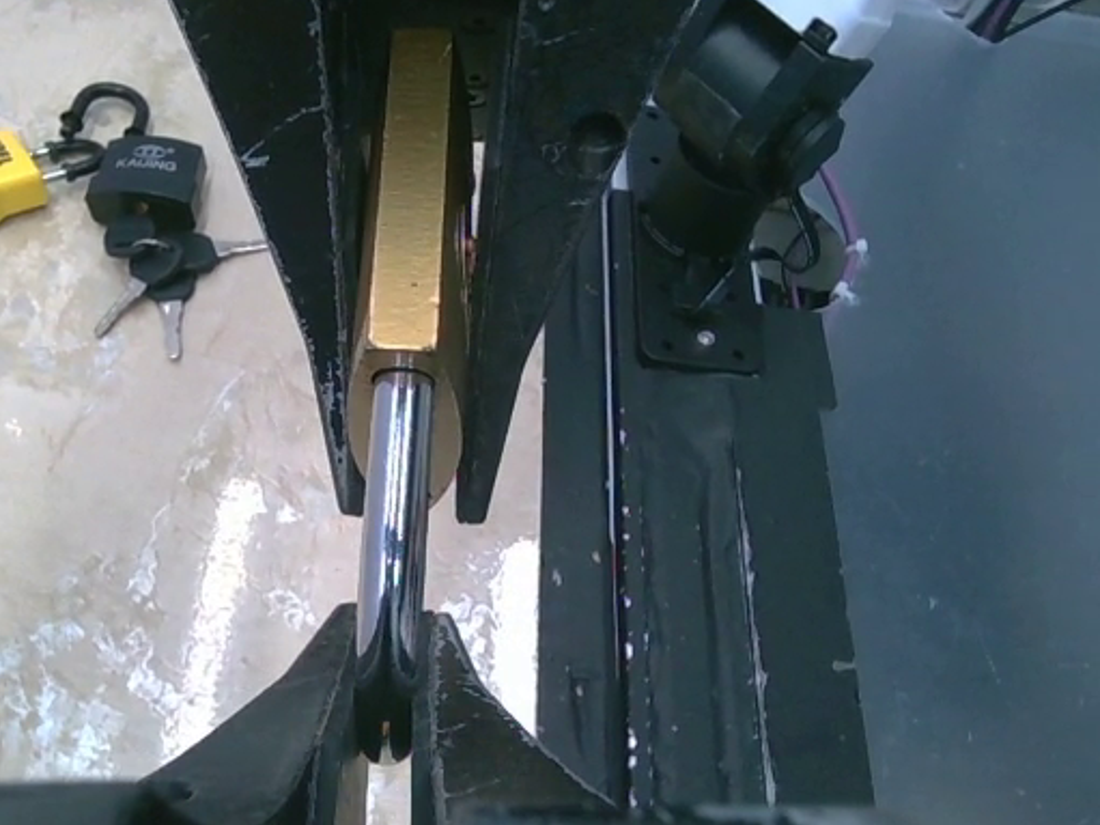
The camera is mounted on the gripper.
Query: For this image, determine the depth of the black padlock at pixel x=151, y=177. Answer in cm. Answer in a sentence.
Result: Measured from the camera, the black padlock at pixel x=151, y=177 is 44.1 cm away.
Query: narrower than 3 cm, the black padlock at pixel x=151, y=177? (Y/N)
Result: N.
